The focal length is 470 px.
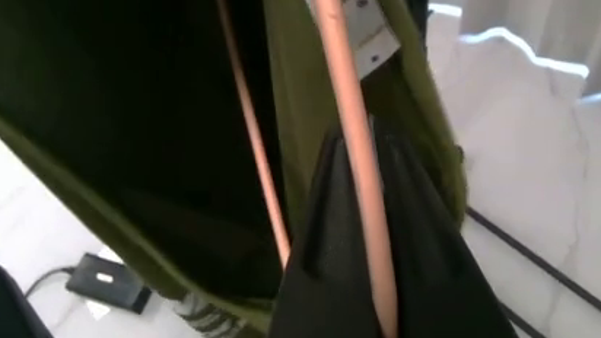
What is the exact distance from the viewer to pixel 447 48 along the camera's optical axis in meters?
1.483

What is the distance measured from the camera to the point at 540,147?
1233 millimetres

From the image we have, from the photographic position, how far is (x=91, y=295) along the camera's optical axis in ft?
3.922

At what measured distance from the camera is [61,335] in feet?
3.867

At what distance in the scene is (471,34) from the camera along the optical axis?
147.8cm

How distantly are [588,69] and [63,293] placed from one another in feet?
4.948

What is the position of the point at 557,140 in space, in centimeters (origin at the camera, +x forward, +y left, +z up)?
(123.2, -69.0, 7.6)

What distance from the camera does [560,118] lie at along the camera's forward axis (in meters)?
1.265

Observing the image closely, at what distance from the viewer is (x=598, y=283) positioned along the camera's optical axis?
1.025m

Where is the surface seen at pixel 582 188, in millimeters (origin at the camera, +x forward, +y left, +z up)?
(1150, -706, -50)

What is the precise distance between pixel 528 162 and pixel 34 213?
1379 mm

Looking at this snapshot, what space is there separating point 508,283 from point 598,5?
74.8 cm

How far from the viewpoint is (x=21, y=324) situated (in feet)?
1.303

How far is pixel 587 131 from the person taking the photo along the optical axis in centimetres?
122.8

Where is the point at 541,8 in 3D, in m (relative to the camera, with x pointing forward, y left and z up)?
(1.276, -0.680, 0.454)
